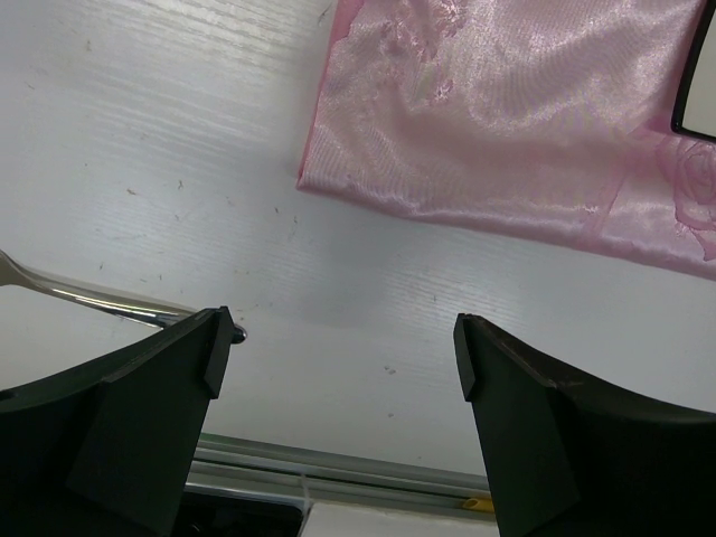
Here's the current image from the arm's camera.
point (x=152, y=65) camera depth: 204 millimetres
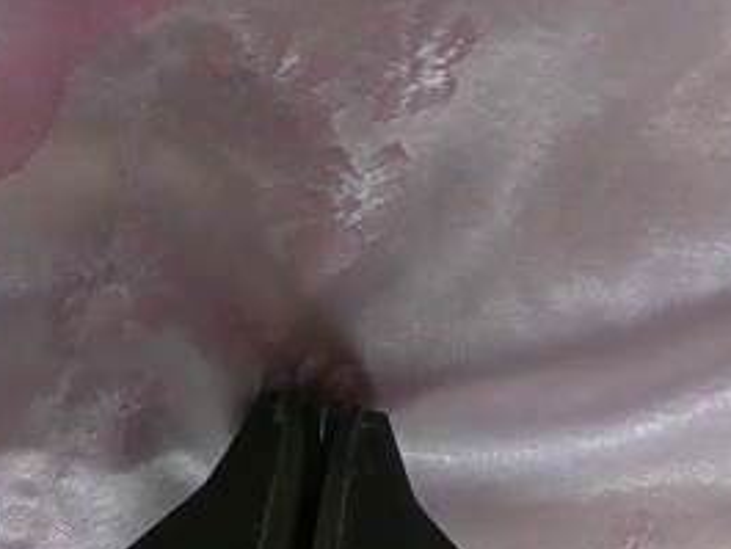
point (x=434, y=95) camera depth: 123 millimetres
